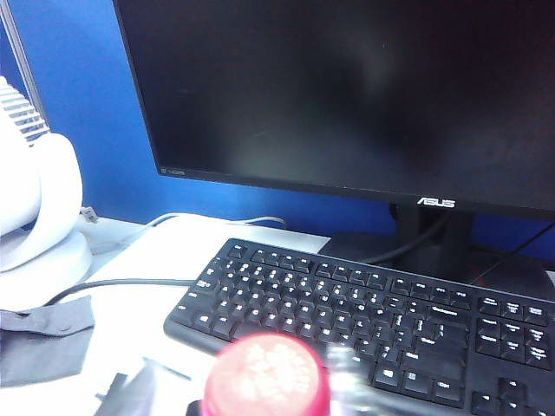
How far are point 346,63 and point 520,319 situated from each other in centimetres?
28.2

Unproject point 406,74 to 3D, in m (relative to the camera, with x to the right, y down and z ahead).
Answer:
(0.097, -0.104, 0.310)

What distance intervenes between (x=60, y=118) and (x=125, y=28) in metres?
0.38

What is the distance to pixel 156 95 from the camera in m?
0.41

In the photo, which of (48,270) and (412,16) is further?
(48,270)

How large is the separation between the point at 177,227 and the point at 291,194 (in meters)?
0.19

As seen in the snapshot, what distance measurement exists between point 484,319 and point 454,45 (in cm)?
24.6

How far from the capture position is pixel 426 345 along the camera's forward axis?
0.35 meters

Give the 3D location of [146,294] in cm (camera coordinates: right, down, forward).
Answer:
(-16.4, 10.6, 48.0)

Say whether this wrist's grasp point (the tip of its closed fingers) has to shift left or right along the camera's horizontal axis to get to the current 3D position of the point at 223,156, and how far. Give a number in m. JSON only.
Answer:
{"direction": "left", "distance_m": 0.054}

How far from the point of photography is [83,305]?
0.46 metres

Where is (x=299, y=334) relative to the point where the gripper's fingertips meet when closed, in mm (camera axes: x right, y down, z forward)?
(25, 85, 284)

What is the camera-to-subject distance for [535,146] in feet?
0.99

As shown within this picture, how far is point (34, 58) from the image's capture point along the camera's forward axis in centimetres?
64.5

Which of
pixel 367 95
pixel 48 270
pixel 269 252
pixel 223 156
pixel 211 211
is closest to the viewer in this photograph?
pixel 367 95

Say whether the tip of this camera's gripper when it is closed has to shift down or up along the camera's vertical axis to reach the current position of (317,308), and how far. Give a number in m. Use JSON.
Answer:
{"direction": "down", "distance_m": 0.067}

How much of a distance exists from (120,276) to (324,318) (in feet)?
0.92

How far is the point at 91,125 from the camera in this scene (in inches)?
26.18

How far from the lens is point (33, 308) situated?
44.4 cm

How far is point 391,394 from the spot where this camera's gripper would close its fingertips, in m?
0.28

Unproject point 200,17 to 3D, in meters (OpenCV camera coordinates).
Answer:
(-0.072, -0.167, 0.351)

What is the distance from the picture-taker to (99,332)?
16.84 inches

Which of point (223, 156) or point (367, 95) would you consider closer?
point (367, 95)

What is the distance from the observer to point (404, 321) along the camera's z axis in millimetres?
376

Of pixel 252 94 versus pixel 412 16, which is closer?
pixel 412 16

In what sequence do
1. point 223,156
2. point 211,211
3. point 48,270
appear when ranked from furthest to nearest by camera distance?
1. point 211,211
2. point 48,270
3. point 223,156

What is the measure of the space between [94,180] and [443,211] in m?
0.61
